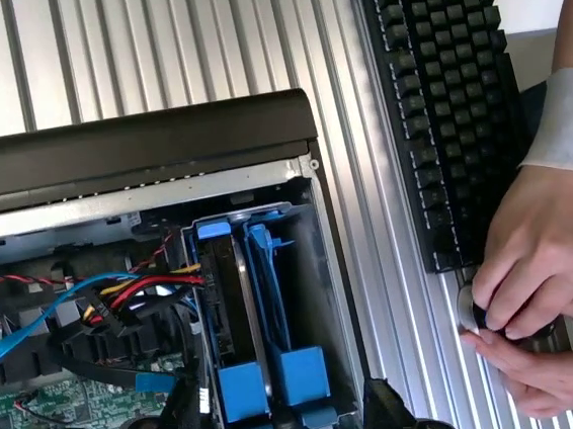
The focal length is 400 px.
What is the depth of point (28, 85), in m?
0.349
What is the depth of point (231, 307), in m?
0.202
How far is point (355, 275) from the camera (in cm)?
37.1
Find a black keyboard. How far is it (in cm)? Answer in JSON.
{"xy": [438, 40], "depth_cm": 35.9}
